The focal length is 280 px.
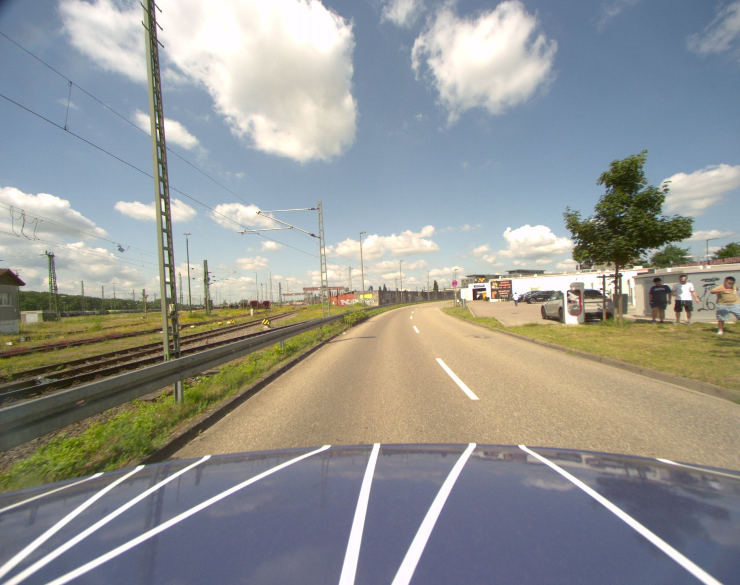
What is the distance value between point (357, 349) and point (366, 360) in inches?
70.1

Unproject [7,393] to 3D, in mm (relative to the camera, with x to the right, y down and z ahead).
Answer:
(-8377, 2344, 6689)

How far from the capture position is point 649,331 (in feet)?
28.8

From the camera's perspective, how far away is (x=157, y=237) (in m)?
6.48

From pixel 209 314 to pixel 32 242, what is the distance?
29.5 meters

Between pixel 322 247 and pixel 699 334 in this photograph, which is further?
pixel 322 247

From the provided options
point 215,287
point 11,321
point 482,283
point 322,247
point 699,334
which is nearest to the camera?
point 699,334

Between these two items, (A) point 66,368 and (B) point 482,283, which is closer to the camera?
(A) point 66,368

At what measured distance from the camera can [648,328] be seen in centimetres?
936

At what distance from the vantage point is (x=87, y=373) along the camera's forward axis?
8.72m

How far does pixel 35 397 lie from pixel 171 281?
3911mm

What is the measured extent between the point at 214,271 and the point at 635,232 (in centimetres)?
4957

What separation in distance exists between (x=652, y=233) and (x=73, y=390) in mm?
16220

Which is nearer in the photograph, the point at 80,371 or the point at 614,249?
the point at 614,249

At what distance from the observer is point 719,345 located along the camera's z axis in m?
6.79

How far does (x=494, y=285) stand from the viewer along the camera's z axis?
56.0 metres

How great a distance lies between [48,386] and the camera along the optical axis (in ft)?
24.3

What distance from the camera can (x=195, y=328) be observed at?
2511cm

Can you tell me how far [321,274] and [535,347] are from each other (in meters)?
11.7

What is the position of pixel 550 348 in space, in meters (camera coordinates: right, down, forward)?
(5.35, 1.67, 8.14)

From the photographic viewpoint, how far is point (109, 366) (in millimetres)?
9559

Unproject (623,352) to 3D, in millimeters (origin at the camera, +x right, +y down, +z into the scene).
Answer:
(6348, 1523, 6865)

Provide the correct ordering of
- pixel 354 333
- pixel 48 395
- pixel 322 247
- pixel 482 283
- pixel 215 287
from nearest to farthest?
pixel 48 395 → pixel 354 333 → pixel 322 247 → pixel 215 287 → pixel 482 283
